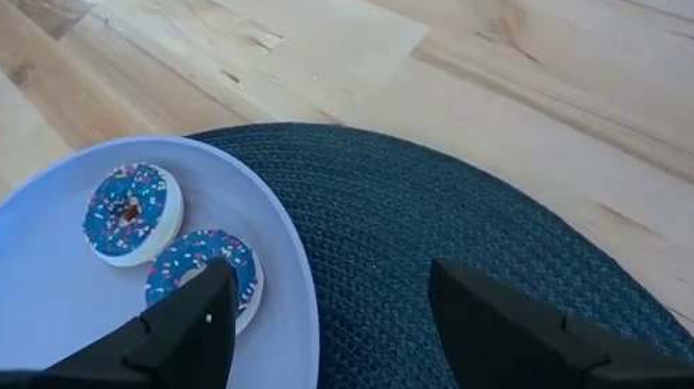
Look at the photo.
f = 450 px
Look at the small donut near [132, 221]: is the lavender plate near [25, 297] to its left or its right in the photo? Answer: Left
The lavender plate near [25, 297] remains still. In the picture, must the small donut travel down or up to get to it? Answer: Down
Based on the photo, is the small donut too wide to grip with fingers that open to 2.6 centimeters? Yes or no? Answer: Yes
